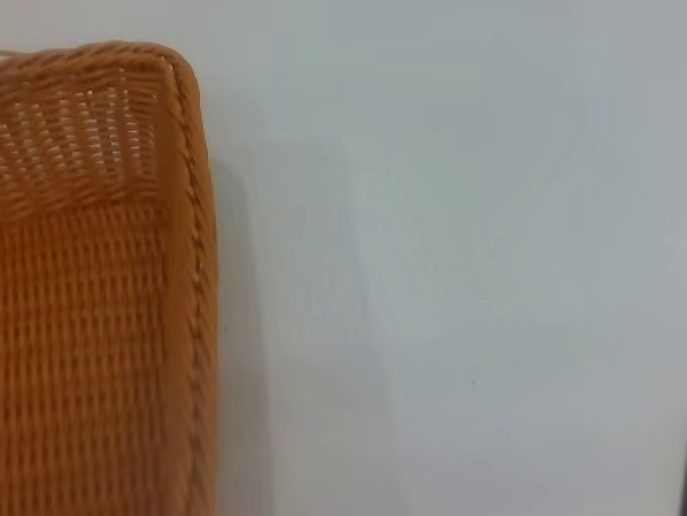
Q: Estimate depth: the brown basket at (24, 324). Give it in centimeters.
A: Depth: 51.3 centimeters.
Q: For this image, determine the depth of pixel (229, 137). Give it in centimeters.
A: I'd estimate 59.0 centimeters.
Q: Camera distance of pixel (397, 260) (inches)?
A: It's 20.8 inches away.
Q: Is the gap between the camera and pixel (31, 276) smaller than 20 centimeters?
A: no
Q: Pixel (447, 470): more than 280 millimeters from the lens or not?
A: yes
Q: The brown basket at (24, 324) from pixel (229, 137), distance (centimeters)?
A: ~16.2 centimeters
